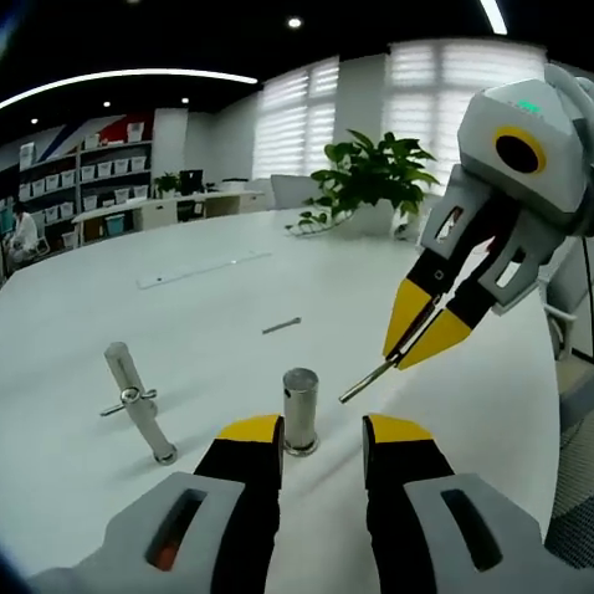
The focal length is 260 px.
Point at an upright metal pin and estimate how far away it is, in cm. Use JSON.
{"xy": [301, 411], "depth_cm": 14.1}
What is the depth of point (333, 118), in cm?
263.2
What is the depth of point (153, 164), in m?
3.628
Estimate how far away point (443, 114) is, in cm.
180.6
